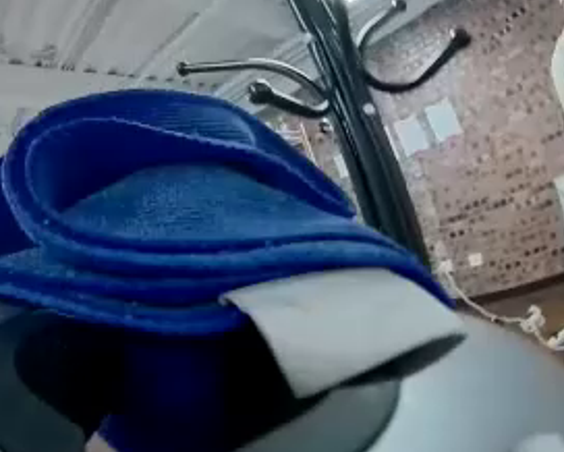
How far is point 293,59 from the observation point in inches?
100.52

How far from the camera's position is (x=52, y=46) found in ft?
5.43

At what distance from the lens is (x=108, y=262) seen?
0.06 meters

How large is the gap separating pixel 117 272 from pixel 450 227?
8.739ft

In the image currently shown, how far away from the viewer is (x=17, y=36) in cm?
138.1

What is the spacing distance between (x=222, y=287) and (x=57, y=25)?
2.45m

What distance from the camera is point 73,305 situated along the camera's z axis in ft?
0.19

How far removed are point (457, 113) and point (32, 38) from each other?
10.508ft

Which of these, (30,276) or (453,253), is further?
(453,253)

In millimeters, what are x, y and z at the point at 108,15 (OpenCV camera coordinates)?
(-1175, -1426, 1590)

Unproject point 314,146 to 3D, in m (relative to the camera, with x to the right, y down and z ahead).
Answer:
(0.315, -0.716, 2.902)

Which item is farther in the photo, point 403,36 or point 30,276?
point 403,36

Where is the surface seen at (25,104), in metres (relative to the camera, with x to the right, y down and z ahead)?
(-2.070, -0.858, 1.846)

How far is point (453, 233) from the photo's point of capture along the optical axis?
239.7 centimetres

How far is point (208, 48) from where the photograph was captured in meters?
2.52

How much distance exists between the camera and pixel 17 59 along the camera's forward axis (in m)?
1.61

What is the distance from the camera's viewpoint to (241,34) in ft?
8.06

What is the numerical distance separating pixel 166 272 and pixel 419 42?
2.71 m
